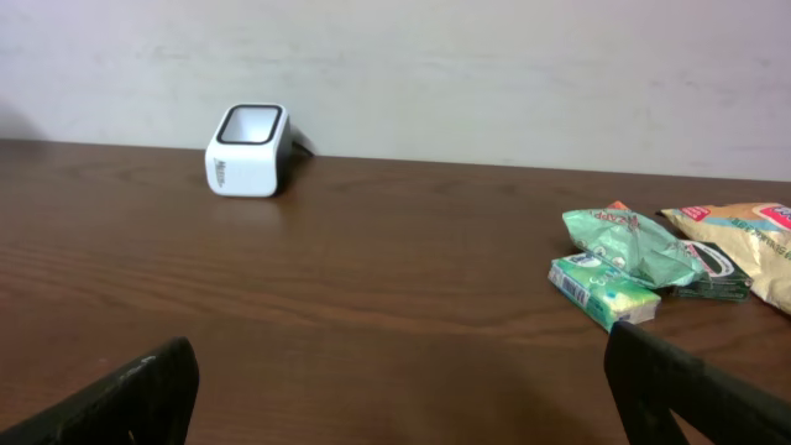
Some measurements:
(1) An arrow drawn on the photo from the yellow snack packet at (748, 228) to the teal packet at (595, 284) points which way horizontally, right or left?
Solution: Left.
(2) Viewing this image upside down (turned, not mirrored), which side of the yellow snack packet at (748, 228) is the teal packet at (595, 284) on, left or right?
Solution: Right.
